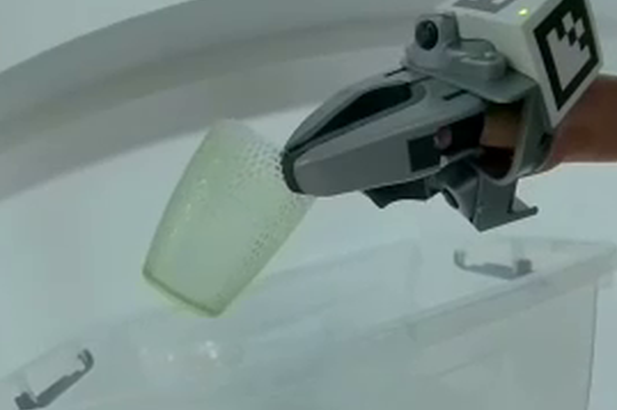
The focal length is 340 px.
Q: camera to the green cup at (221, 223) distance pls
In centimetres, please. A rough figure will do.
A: 18
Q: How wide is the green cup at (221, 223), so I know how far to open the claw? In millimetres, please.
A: 67
